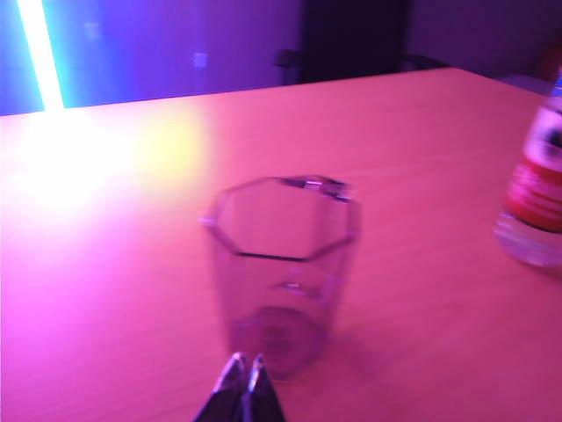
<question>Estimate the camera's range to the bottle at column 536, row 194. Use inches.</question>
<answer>12.5 in from the camera.</answer>
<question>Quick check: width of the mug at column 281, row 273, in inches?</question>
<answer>2.9 in wide.</answer>
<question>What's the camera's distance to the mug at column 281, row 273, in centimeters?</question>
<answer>Roughly 18.8 cm.</answer>
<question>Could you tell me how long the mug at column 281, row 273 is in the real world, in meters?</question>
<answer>0.117 m end to end.</answer>
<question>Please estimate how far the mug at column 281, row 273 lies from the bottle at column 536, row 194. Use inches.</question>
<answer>roughly 9.5 in</answer>
